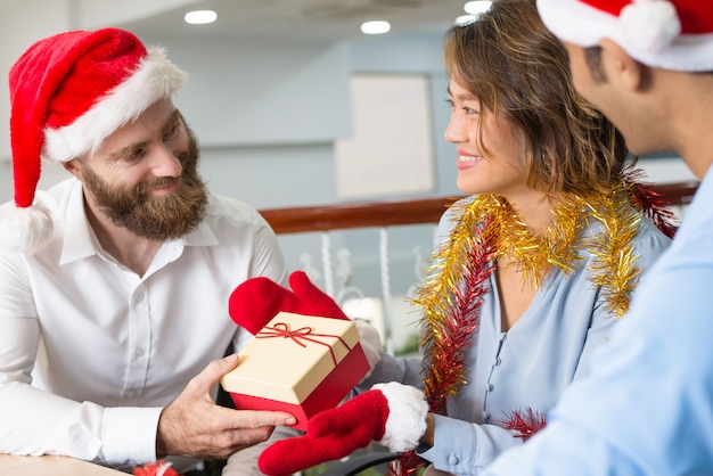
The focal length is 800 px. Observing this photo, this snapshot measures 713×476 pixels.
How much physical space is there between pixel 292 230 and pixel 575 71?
145 cm

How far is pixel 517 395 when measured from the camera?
4.24 ft

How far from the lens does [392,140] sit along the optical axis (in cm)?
991

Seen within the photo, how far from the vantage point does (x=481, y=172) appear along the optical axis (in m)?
1.29

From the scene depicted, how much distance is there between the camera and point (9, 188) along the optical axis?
6.85 m

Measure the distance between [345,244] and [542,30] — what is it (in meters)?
7.40

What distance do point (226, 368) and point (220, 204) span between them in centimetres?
68

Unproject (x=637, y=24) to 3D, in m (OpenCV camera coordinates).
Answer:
(0.24, -0.18, 0.68)

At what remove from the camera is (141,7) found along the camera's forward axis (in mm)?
5812

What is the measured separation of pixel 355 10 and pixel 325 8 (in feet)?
0.92

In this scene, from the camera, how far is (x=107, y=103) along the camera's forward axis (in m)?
1.48

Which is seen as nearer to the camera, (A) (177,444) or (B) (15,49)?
(A) (177,444)

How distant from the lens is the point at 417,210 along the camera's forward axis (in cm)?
219

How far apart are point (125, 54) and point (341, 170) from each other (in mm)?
8226

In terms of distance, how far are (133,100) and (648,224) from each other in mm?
943

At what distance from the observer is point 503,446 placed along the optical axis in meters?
1.20

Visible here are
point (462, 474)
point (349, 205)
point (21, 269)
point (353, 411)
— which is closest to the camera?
point (353, 411)

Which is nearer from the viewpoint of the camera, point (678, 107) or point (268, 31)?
point (678, 107)

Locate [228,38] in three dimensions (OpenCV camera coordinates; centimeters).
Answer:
(-117, -182, 723)

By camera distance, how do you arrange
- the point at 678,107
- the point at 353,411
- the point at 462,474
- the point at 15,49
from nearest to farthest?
the point at 678,107 < the point at 353,411 < the point at 462,474 < the point at 15,49

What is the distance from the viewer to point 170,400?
1649mm

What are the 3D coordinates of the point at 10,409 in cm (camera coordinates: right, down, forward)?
(-57, 28, 131)

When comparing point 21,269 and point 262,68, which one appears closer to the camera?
point 21,269
